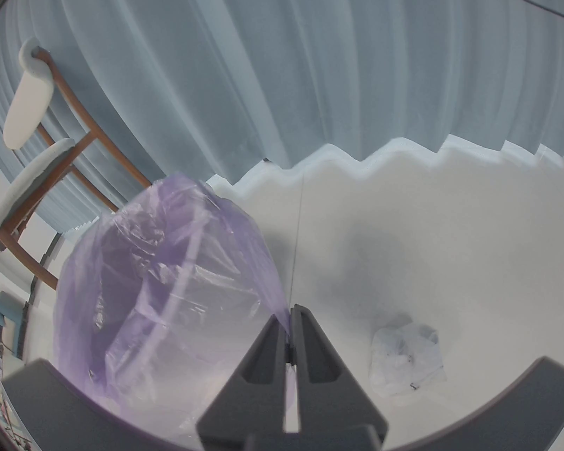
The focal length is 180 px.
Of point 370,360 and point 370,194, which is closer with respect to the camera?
point 370,360

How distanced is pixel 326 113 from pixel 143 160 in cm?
64.0

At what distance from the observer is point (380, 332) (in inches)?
8.72

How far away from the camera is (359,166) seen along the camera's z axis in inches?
17.72

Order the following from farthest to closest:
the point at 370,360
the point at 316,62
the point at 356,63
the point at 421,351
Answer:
the point at 316,62 → the point at 356,63 → the point at 370,360 → the point at 421,351

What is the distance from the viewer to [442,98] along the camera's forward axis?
0.816 ft

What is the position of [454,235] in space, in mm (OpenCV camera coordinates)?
(323, 22, 256)

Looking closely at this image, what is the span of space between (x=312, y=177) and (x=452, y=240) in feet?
1.190

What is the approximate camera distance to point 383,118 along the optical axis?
13.99 inches

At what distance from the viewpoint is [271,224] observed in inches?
16.96

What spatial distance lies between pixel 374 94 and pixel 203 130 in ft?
1.317

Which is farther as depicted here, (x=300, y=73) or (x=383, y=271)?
(x=300, y=73)

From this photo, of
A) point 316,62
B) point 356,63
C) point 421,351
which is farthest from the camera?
point 316,62

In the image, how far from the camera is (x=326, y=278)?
12.13 inches

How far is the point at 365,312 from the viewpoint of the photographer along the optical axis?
252mm

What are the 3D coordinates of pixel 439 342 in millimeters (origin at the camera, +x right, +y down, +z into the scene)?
(231, 178, 183)

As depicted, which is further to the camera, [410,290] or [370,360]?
[410,290]

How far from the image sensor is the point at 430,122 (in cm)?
31.3

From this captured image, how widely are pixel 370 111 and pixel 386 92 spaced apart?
0.251 ft

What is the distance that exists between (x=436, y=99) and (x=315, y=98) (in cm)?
28.9

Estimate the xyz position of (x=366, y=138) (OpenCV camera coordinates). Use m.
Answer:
(0.194, -0.201, 0.366)

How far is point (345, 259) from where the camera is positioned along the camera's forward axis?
31.7 cm

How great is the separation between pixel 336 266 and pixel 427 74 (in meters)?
0.456
